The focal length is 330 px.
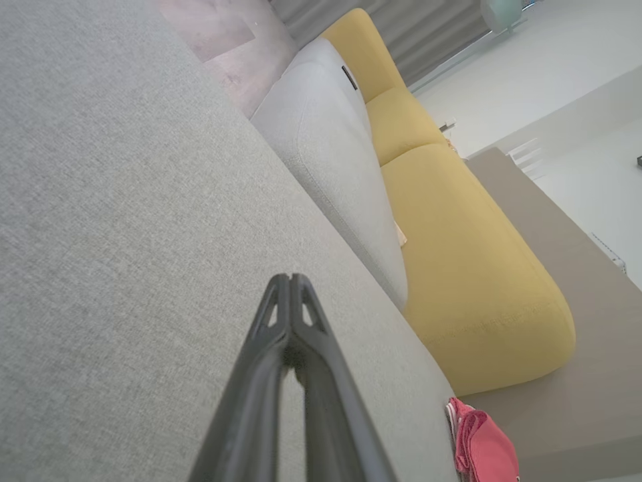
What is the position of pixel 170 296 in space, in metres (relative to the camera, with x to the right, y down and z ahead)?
(-0.084, 0.031, 0.174)

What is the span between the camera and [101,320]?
137 millimetres

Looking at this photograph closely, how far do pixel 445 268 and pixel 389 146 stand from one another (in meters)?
1.047

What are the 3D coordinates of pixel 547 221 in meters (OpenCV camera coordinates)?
(0.868, -0.075, 1.330)

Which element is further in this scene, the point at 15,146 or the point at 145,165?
the point at 145,165

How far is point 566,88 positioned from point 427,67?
6.280 feet

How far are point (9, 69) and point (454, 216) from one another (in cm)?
116.9

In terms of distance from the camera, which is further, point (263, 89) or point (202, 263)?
point (263, 89)

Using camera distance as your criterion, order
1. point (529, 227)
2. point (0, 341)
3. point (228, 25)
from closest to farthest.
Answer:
point (0, 341) → point (529, 227) → point (228, 25)

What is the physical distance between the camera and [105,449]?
12.0 centimetres

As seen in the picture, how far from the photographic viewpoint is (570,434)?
80.7 cm

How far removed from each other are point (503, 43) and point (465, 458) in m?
3.494

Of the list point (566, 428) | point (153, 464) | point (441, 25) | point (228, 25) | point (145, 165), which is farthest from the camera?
point (441, 25)

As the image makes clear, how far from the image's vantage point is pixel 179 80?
29.0 centimetres

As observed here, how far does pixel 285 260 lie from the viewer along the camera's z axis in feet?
0.961

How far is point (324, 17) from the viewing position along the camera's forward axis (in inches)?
128.93

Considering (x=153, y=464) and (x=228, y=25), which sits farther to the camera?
(x=228, y=25)

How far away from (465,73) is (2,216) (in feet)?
11.336

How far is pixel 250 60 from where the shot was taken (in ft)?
5.895

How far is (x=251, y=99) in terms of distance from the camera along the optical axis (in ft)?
4.967

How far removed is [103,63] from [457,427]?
63.3cm

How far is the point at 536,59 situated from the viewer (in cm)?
238.4

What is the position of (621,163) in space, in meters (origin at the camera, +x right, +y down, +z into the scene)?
(1.433, -0.372, 1.655)
